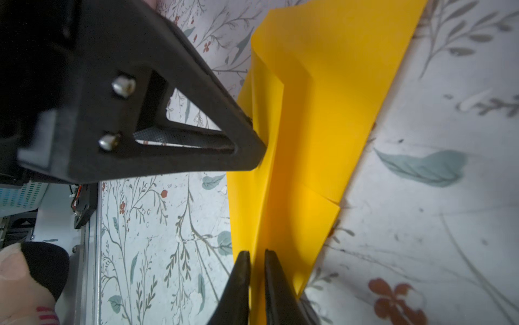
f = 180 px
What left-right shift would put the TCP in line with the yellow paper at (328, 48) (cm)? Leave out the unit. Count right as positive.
4.1
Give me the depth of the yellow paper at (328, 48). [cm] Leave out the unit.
10.0
